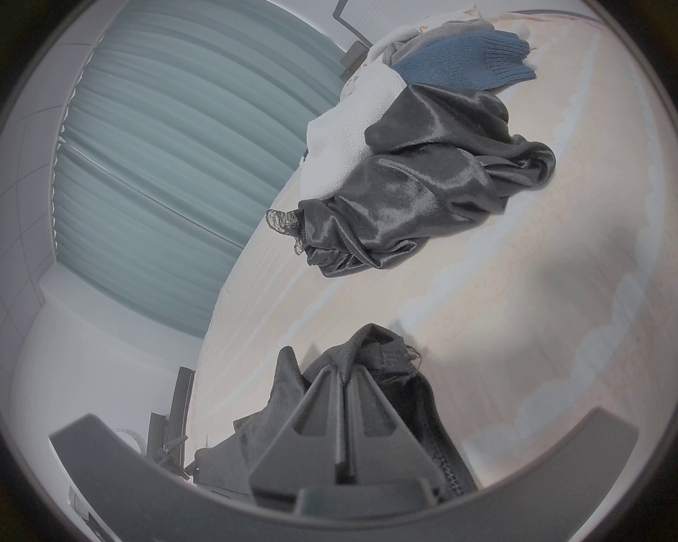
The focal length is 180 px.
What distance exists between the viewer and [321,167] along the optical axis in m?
0.17

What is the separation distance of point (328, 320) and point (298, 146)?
141.0 centimetres

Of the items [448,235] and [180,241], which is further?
[180,241]

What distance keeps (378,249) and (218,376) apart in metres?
0.53

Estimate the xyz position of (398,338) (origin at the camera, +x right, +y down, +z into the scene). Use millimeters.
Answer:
(35, 39, 100)

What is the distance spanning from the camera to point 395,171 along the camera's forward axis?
10.6cm

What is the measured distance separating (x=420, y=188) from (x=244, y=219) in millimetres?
1537

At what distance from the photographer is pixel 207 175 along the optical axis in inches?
41.85

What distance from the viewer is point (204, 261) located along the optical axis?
4.729 ft

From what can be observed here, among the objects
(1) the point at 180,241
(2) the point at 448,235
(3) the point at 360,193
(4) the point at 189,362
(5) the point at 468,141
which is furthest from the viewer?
(4) the point at 189,362

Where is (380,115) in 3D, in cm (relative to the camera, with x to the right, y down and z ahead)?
(3.6, -13.5, 12.7)

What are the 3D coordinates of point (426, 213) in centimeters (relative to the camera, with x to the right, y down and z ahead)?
(5.2, -3.4, 9.8)

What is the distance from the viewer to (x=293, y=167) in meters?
1.24

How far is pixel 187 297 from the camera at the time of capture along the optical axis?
62.77 inches

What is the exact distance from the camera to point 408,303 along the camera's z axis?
109 millimetres

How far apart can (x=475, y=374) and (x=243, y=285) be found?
0.62 metres

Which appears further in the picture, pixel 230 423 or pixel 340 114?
pixel 230 423

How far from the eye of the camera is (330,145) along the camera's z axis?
151mm

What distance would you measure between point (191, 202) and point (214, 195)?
0.20 meters

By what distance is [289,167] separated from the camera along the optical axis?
48.35 inches

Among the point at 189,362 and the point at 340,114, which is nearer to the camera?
the point at 340,114

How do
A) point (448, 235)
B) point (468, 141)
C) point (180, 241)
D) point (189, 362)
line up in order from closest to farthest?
point (468, 141), point (448, 235), point (180, 241), point (189, 362)

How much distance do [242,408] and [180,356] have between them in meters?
2.40
